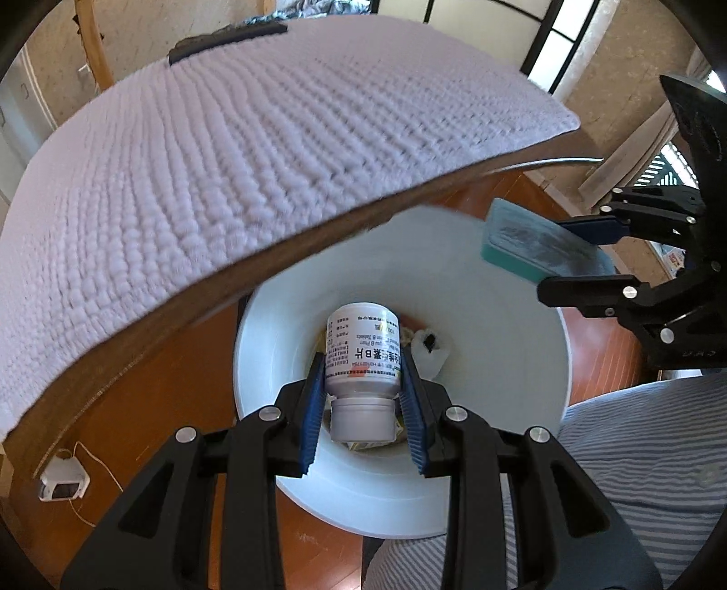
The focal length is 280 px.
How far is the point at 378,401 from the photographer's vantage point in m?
0.096

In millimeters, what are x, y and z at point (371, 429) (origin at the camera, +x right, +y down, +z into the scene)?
(5, 50, 95)

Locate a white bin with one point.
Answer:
[500, 363]

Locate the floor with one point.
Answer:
(181, 400)

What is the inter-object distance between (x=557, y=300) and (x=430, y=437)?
3.73 inches

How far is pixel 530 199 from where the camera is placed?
4.380 feet

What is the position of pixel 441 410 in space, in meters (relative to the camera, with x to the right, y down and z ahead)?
(0.026, 0.036, 0.079)

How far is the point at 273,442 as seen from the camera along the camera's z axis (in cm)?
6.6

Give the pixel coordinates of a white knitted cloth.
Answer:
[226,159]

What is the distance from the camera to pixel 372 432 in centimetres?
9.5

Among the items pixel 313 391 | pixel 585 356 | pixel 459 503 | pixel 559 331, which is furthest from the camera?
pixel 585 356

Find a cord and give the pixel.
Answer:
(100,462)

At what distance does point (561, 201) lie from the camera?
4.267ft

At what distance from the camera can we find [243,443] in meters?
0.060

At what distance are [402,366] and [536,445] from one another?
0.196 feet

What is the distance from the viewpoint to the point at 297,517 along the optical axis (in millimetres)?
198

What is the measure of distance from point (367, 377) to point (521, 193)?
66.25 inches

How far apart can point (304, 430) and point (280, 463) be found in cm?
1.3

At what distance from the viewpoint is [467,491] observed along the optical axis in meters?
0.046

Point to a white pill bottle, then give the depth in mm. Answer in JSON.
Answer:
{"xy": [362, 349], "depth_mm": 99}

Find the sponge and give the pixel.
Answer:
[531, 245]

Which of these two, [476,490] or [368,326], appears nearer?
[476,490]

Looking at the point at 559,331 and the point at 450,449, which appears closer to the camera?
the point at 450,449
